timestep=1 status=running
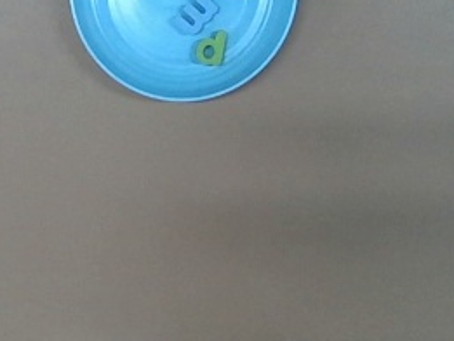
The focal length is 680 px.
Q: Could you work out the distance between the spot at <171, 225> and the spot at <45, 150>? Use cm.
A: 13.8 cm.
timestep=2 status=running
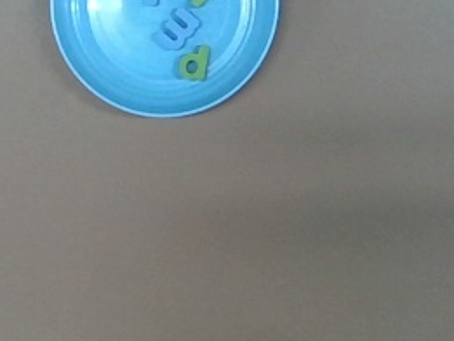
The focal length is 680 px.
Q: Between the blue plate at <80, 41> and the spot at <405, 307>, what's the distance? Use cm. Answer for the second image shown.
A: 39.6 cm.
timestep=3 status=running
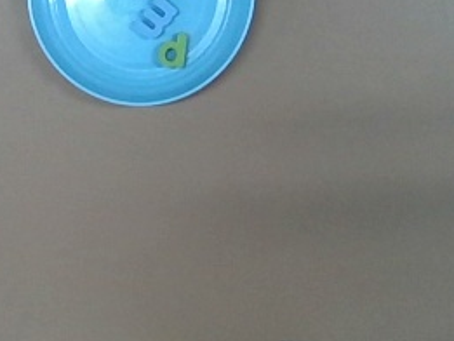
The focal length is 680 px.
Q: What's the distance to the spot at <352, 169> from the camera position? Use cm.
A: 65.6 cm.
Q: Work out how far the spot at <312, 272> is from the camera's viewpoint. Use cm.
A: 67.0 cm.
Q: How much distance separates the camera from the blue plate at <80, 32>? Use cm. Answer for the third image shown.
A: 59.3 cm.
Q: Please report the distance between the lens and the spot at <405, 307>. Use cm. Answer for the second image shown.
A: 68.3 cm.
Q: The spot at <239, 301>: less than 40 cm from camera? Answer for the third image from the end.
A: No.
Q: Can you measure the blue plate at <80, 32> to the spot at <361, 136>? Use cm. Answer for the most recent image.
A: 27.6 cm.
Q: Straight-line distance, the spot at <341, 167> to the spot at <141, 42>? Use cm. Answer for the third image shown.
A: 22.0 cm.
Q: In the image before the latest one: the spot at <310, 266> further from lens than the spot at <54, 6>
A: Yes.
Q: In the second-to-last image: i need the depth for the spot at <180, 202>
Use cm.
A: 63.8 cm.
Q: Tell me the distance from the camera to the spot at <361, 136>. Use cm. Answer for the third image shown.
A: 65.1 cm.
